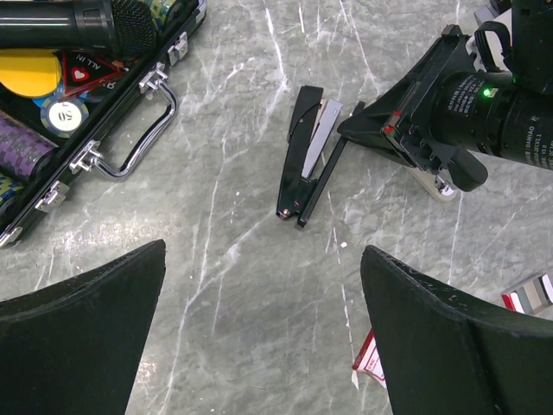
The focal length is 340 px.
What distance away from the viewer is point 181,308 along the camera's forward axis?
1.058 ft

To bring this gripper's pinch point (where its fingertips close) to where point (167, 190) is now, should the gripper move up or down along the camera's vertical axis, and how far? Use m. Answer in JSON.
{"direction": "up", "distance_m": 0.037}

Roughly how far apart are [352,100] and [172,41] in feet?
0.684

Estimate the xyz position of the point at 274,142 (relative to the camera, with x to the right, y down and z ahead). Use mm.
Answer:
(-1, -73, 369)

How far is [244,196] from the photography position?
1.156 ft

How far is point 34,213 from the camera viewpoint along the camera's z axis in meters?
0.278

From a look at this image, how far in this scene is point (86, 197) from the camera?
0.316 metres

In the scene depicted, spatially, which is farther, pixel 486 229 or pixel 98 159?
pixel 486 229

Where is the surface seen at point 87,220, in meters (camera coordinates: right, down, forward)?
(-0.175, 0.010, 0.314)

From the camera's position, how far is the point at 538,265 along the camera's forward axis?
1.413ft

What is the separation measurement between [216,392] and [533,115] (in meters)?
0.334

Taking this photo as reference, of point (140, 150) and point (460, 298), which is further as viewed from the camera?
point (140, 150)

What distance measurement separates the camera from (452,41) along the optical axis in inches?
9.94

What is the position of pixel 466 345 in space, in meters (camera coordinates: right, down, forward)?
(0.038, 0.027, 0.066)

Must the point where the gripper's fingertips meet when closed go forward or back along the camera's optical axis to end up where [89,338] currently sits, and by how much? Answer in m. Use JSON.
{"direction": "back", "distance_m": 0.060}

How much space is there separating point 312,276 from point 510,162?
315mm

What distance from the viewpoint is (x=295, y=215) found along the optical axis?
35.7 centimetres

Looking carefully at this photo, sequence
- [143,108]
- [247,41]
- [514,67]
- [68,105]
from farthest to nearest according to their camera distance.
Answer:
[247,41] > [143,108] > [68,105] > [514,67]

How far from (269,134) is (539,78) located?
239 mm

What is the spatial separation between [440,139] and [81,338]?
0.274m

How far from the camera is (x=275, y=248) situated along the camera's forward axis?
352mm

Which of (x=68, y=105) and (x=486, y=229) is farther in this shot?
(x=486, y=229)

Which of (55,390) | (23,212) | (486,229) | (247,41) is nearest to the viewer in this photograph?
(55,390)

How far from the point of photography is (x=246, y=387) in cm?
32.7

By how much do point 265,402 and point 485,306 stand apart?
0.303m

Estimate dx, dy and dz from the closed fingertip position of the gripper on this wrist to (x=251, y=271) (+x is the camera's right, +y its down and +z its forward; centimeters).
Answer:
(-1.9, 4.5, 19.4)

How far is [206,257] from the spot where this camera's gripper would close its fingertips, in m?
0.198
